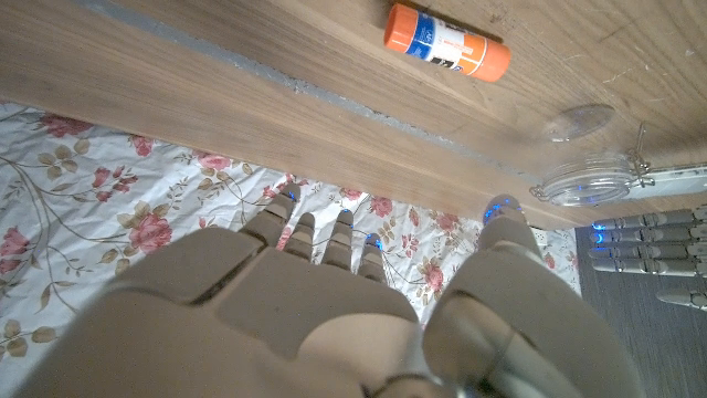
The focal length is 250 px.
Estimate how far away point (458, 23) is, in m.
0.198
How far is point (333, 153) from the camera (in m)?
0.415
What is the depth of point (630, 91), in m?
0.250
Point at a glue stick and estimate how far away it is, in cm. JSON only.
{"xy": [449, 41], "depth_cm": 18.9}
